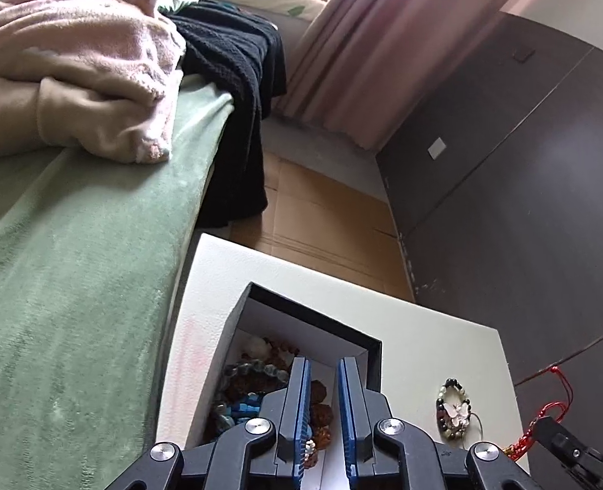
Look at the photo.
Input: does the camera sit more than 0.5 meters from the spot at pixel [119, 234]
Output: No.
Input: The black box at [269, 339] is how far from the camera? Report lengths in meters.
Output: It's roughly 0.207 meters from the lens.
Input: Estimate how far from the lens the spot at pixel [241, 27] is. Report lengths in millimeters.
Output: Maybe 753 millimeters.
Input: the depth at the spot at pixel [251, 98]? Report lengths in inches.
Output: 20.7 inches or so.
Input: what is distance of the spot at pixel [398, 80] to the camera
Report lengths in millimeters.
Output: 1256 millimeters or so.
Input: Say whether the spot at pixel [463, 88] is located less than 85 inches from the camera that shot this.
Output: Yes.
